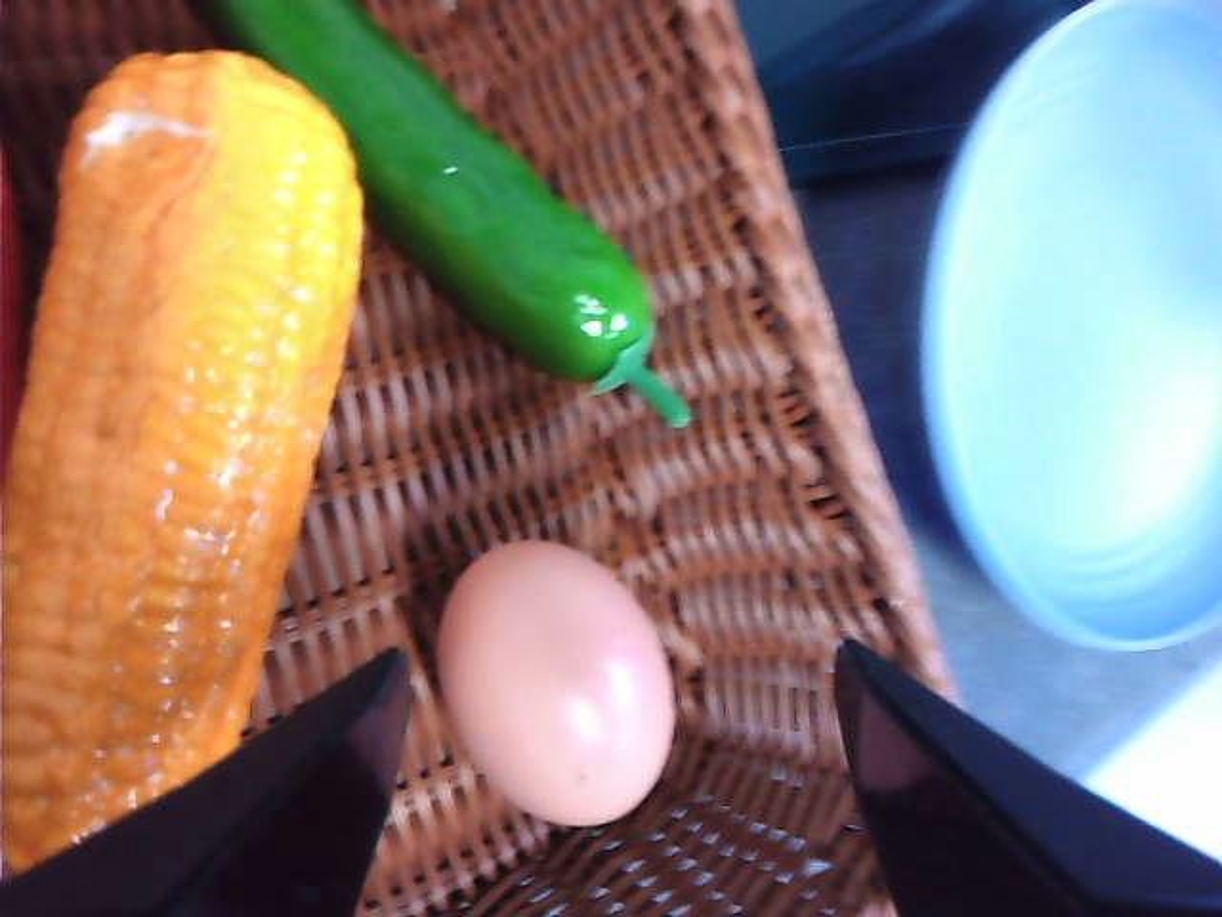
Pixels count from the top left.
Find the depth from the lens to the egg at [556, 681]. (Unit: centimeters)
Roughly 15.7 cm.
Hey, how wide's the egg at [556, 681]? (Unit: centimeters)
Close to 4.4 cm.
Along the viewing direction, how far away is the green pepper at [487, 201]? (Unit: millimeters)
Somewhere near 177 mm.
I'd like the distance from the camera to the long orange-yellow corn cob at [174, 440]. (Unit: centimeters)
Its depth is about 12.8 cm.
